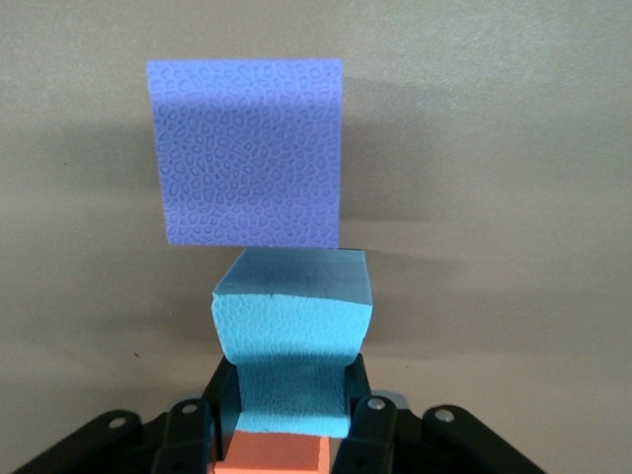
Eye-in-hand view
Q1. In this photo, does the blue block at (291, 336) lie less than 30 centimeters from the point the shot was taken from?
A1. yes

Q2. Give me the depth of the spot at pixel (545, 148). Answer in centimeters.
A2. about 17.5 centimeters

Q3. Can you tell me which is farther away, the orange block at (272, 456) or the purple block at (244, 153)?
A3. the orange block

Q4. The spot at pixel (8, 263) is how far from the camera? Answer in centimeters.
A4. about 21.3 centimeters

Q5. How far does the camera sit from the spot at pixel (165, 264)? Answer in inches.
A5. about 8.1 inches

